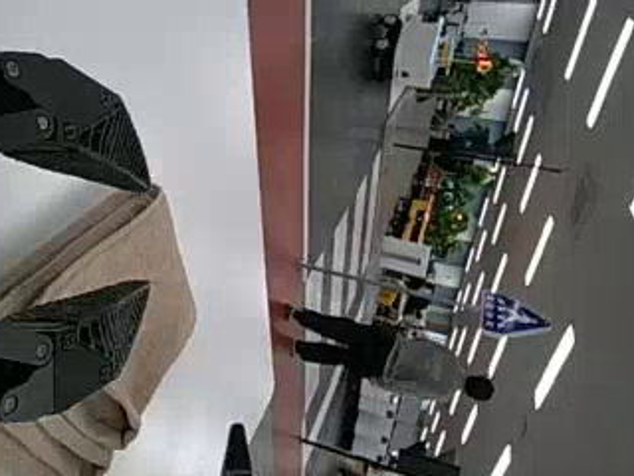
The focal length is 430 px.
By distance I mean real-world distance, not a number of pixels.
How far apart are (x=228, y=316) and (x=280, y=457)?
4.69 metres

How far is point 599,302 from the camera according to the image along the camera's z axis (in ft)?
14.27

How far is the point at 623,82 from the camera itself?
5.03 meters

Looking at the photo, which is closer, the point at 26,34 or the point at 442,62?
the point at 26,34

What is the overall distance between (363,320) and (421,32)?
18.289 ft

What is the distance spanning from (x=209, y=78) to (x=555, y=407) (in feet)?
18.27

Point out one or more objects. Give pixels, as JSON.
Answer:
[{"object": "towel", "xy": [159, 252]}]

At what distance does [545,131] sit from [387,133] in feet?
12.29

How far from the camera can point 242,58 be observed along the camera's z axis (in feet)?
1.73

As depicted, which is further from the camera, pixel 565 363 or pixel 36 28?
pixel 565 363

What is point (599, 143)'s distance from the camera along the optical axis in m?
5.36

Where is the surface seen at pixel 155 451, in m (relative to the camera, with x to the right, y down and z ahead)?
(-0.209, 0.275, 0.542)

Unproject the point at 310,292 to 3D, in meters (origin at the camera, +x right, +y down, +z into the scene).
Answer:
(-0.078, 0.567, 4.481)

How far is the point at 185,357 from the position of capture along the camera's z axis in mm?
565

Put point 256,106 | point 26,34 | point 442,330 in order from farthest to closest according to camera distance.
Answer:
1. point 442,330
2. point 256,106
3. point 26,34

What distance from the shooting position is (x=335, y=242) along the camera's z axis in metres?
5.16

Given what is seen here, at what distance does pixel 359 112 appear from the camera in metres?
5.00

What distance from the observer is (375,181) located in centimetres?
679.8
